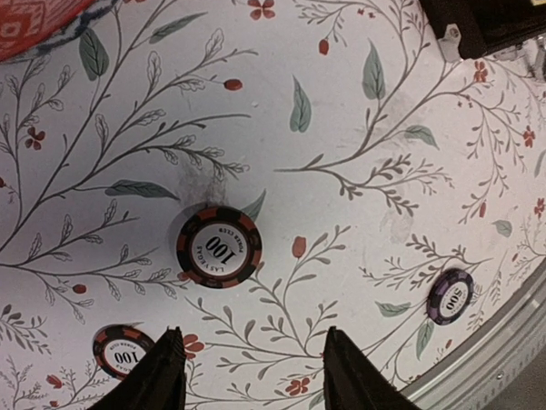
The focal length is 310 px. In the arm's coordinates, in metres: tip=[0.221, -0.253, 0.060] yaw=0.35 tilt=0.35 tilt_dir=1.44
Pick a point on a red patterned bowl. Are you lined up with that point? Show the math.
Red patterned bowl: pixel (14, 10)
Spot straight below the gripper: (236, 282)
Gap right in the picture: about -0.109 m
Gap up in the picture: about 0.137 m
Picture right, in the arm's axes = (cos(yaw), sin(yaw)) = (cos(0.35), sin(0.35)) = (0.939, 0.343)
Picture up, in the arm's axes = (-sin(yaw), cos(yaw)) = (-0.343, 0.939)
Move = gap right * picture right + gap up * picture up = -0.109 * (0.939, 0.343) + 0.137 * (-0.343, 0.939) = (-0.149, 0.091) m
Goal = tip + move = (0.221, -0.253) + (-0.149, 0.091) = (0.072, -0.162) m
Length of the move = sqrt((-0.149)^2 + 0.091^2) = 0.175 m
Lined up (within 0.02 m)? 0.175 >= 0.02, so no
